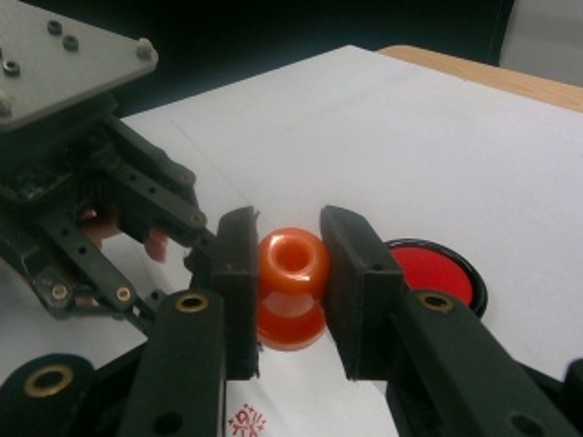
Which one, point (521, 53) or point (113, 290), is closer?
point (113, 290)

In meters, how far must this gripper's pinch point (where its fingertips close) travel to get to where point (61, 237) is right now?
0.091

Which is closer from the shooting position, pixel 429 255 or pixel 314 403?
pixel 314 403

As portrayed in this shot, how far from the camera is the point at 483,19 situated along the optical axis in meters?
1.051

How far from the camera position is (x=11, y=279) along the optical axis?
26.2 centimetres

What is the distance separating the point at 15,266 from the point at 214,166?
23.1cm

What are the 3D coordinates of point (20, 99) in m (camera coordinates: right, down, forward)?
(-0.077, -0.034, 0.105)

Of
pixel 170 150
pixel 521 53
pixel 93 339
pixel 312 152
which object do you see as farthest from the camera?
pixel 521 53

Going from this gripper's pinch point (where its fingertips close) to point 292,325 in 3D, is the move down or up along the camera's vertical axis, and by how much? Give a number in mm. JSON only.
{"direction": "down", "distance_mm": 19}

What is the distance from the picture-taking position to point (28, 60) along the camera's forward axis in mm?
109

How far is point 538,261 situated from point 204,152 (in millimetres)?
280

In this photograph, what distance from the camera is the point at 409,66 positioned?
496mm

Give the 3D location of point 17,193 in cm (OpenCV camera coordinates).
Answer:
(-10.2, -0.9, 13.8)

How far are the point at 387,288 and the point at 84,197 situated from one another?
142 mm

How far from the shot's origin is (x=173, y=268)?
0.261m

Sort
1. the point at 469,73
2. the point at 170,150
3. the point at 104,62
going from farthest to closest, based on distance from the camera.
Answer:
the point at 469,73, the point at 170,150, the point at 104,62

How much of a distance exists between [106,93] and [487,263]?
0.733ft

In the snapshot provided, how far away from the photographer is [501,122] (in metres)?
0.374

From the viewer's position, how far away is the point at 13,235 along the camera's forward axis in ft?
0.439

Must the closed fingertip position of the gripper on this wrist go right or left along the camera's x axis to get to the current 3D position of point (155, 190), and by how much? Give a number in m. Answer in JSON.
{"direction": "left", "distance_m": 0.059}

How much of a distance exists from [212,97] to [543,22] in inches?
58.59

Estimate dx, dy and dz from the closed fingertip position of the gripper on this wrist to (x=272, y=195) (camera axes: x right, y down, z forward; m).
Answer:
(-0.014, -0.024, 0.203)

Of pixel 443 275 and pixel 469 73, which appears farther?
pixel 469 73

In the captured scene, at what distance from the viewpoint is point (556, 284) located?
0.754 ft

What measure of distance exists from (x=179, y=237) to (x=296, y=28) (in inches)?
21.02

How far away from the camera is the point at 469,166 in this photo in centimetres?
32.4

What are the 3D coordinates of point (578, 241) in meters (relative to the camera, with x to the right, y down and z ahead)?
(0.171, 0.014, 0.253)
